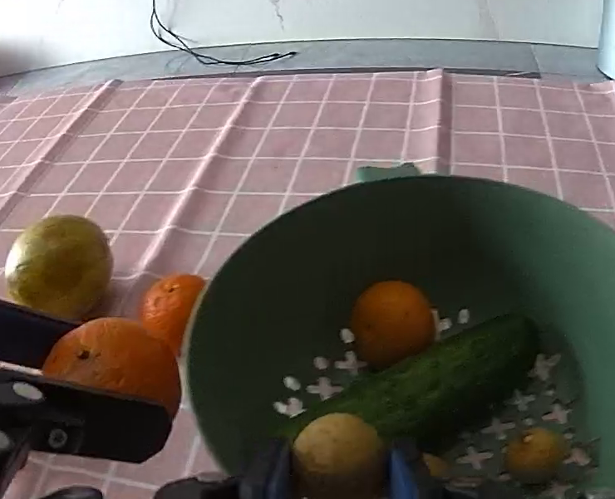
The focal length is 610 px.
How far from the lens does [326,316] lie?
316 mm

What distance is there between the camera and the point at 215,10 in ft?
5.64

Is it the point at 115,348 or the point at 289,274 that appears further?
the point at 289,274

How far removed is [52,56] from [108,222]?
1706mm

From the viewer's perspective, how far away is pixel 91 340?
0.17m

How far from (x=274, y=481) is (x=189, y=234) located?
1.068 feet

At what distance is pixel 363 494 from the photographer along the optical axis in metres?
0.14

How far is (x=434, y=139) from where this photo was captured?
1.569ft

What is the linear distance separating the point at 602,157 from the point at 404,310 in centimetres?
26.3

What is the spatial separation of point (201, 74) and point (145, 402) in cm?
161.2

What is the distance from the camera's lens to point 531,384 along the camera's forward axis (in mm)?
296

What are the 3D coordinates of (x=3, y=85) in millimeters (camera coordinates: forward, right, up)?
(1879, -1023, 570)

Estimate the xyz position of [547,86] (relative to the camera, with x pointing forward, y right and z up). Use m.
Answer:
(0.544, 0.222, 0.157)

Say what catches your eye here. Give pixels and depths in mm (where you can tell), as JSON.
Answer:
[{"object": "large orange", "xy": [112, 364], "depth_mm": 164}, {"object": "cucumber", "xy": [425, 384], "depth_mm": 258}, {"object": "tangerine", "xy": [173, 310]}, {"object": "small round yellowish fruit", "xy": [339, 461], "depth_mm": 135}, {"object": "yellow-green fruit", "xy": [58, 261], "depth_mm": 338}]

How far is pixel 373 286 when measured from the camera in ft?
1.02

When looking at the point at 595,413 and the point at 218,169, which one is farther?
the point at 218,169

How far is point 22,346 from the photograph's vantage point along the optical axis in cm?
17.8

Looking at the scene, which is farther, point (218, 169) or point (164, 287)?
point (218, 169)
